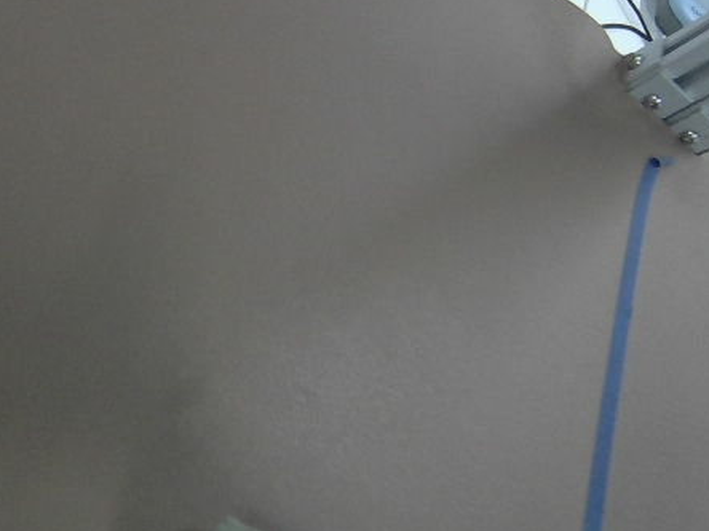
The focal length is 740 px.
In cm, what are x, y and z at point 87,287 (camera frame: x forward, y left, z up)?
(22.5, 8.3, -0.7)

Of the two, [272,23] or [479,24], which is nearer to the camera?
[272,23]

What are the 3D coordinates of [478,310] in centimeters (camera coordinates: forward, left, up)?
(31.7, -5.2, -1.9)

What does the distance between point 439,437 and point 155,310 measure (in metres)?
0.117

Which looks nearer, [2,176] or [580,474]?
[2,176]

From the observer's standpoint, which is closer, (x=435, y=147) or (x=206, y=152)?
(x=206, y=152)

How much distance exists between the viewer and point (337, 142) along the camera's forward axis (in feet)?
0.996

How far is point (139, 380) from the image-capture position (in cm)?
22.4

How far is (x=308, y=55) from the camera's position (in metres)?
0.311

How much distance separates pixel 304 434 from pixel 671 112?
0.306 m

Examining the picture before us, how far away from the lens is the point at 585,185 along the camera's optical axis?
0.389m

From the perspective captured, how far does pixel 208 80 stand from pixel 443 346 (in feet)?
0.453

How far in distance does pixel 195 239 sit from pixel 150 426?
66 millimetres

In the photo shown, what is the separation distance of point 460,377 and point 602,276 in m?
0.115

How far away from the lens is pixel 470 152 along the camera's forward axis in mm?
348

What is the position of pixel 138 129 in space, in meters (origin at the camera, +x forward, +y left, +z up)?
(0.253, 0.075, 0.047)

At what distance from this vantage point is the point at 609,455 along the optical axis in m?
0.330

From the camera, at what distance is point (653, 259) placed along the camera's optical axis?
0.401 metres

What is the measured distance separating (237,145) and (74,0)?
7.7 cm

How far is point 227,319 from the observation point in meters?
0.247

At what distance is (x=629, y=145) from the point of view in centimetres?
42.5

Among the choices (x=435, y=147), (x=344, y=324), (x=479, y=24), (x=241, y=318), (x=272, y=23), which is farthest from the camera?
(x=479, y=24)

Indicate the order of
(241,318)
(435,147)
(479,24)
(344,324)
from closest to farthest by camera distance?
(241,318)
(344,324)
(435,147)
(479,24)
